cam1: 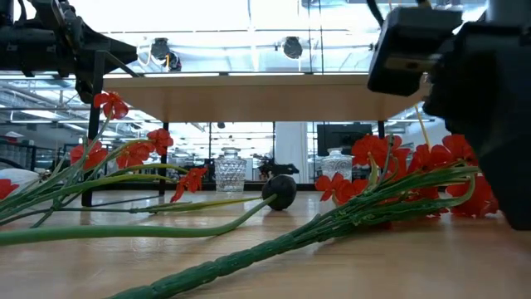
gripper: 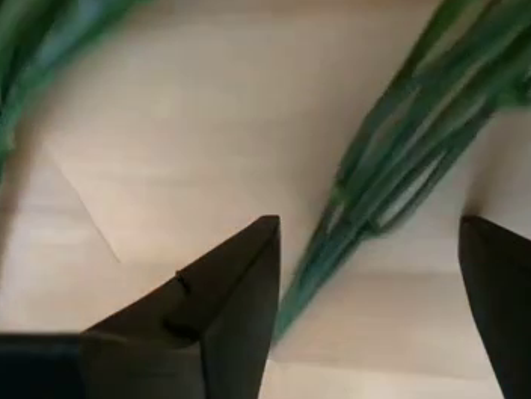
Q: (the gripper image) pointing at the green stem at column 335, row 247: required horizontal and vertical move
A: 0.3 inches to the left and 0.2 inches down
